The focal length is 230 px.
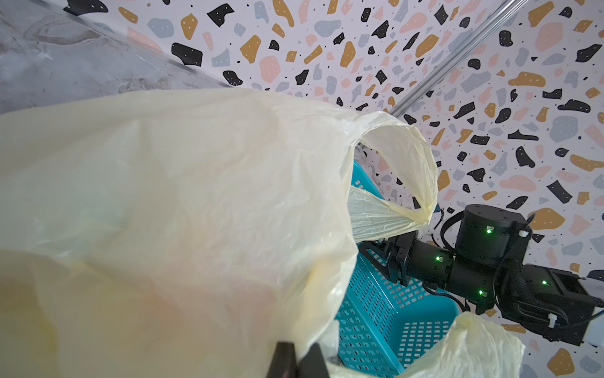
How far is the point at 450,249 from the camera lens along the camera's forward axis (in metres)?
0.344

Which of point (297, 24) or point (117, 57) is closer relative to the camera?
point (117, 57)

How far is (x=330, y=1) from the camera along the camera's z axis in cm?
50.6

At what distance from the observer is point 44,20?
0.316 m

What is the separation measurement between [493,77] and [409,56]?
0.837ft

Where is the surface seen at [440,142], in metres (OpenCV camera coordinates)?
(0.456, -0.141, 0.781)

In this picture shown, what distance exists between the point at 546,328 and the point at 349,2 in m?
0.607

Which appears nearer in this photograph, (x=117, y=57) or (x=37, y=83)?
(x=37, y=83)

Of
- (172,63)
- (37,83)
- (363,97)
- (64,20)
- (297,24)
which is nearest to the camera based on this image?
(37,83)

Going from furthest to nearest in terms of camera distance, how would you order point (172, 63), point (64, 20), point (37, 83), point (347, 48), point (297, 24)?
point (347, 48) > point (297, 24) > point (172, 63) > point (64, 20) > point (37, 83)

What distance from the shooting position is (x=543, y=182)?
2.034ft

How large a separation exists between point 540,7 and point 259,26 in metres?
0.742

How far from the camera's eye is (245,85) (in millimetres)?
579

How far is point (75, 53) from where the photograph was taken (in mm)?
319

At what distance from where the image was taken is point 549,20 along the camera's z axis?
635 millimetres

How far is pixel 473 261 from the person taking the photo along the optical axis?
30.2 centimetres

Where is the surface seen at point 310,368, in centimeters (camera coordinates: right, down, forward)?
(0.3, 5.2, 7.0)

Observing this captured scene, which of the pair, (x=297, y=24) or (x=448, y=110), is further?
(x=448, y=110)

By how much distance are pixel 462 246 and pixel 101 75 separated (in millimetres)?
534

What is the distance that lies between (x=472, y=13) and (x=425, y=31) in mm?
139

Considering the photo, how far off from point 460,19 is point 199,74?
27.34 inches

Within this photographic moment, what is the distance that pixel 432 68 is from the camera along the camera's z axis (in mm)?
777

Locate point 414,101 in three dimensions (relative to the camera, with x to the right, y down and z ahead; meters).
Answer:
(0.390, -0.281, 0.834)
